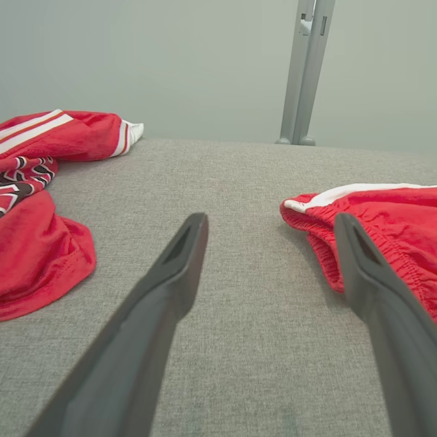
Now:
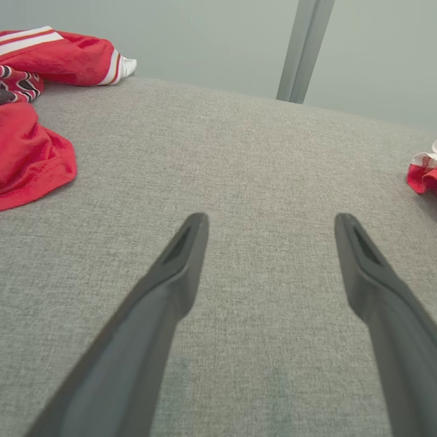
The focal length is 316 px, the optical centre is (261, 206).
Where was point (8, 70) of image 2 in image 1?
[23, 160]
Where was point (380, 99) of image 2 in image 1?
[382, 123]
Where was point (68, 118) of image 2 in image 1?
[83, 199]
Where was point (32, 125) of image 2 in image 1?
[50, 218]
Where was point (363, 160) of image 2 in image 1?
hidden
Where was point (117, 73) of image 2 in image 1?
[126, 143]
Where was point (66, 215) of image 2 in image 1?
[90, 311]
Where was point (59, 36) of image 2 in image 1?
[69, 117]
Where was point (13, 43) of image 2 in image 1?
[26, 133]
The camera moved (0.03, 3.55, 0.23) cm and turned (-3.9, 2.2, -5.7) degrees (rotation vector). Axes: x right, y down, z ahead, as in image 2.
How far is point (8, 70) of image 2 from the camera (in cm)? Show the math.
In image 1: (23, 160)
Lens distortion: too large to triangulate
Depth by eye ≈ 25.3 cm
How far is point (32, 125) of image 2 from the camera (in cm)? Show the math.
In image 1: (50, 218)
Lens distortion: too large to triangulate
Depth by eye ≈ 21.6 cm
